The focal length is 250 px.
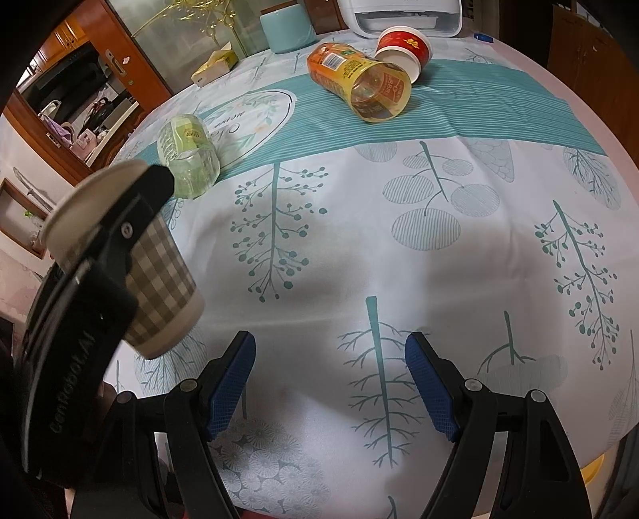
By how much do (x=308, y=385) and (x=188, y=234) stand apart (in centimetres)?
20.8

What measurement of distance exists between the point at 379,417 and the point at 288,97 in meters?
0.433

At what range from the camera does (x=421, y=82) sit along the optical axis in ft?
0.865

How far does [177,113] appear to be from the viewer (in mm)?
487

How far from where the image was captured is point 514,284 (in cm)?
14.3

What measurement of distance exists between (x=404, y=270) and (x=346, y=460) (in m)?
0.140

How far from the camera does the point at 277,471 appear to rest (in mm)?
133

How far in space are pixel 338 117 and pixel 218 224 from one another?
0.634 feet

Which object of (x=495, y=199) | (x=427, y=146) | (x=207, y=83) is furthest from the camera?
(x=207, y=83)

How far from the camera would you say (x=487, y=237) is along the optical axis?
16.2 cm

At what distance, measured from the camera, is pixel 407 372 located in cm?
14.3

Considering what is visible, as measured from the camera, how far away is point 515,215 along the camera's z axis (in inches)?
6.35

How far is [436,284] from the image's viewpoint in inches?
6.29

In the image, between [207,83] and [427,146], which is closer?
[427,146]

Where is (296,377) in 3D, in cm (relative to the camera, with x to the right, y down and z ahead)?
(-2.3, 7.2, 15.9)

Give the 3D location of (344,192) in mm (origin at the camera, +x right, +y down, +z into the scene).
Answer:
(14, -72, 209)

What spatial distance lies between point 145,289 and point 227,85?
2.057ft

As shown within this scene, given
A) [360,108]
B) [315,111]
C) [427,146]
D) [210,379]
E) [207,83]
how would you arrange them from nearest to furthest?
1. [210,379]
2. [427,146]
3. [360,108]
4. [315,111]
5. [207,83]

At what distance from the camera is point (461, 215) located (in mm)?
174

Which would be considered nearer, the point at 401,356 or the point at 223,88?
the point at 401,356

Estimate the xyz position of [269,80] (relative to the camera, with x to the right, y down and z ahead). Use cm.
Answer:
(-12.5, -40.4, 38.3)

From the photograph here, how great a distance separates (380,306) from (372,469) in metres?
0.115

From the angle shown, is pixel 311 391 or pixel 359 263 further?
pixel 359 263
